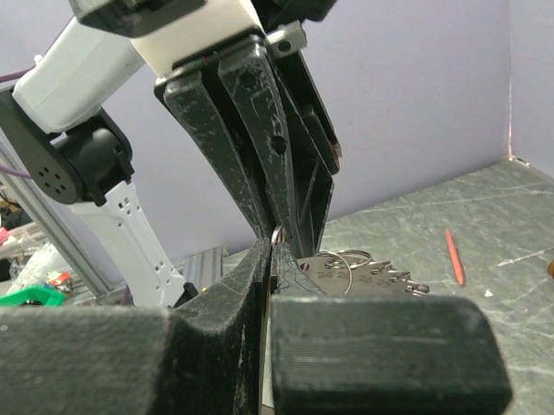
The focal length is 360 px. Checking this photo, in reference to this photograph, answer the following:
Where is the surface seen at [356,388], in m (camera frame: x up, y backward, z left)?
(-0.018, -0.035, -0.008)

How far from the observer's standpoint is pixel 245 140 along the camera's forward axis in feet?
0.601

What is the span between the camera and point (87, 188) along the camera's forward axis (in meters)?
0.391

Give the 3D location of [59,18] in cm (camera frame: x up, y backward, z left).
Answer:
(31.9, -60.5, 36.7)

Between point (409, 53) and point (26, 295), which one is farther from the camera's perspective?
point (26, 295)

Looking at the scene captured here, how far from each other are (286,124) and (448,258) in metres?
0.541

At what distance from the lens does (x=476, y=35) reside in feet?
2.284

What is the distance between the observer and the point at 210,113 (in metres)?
0.168

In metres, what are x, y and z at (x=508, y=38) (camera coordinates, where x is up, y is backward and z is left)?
(0.346, -0.707, -0.474)

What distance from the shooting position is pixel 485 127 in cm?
79.9

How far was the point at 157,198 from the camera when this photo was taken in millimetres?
788

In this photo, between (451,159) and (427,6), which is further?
(451,159)

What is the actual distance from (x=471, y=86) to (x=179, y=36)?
76.5cm

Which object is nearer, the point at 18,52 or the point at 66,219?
the point at 18,52

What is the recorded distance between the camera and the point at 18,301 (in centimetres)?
80.8

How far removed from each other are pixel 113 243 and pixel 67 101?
18.9 cm

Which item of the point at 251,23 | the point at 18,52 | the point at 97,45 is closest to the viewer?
the point at 251,23

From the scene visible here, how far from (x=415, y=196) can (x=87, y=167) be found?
0.663 meters

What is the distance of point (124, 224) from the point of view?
0.439 meters

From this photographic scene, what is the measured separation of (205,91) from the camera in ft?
0.536

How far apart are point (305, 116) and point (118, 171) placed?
312 millimetres

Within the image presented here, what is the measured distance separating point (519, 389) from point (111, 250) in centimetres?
53.0

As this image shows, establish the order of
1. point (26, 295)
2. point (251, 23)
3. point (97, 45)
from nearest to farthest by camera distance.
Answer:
1. point (251, 23)
2. point (97, 45)
3. point (26, 295)
